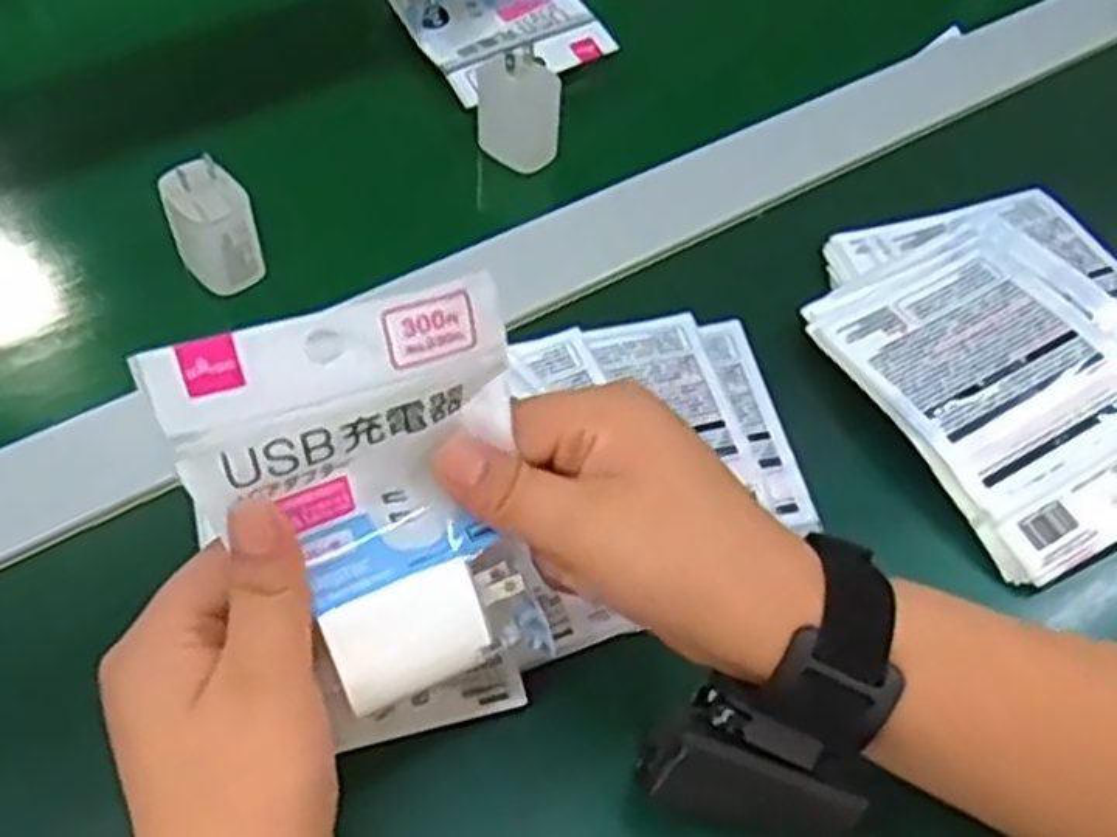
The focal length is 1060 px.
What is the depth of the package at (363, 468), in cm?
30.8
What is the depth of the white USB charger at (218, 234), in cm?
48.5
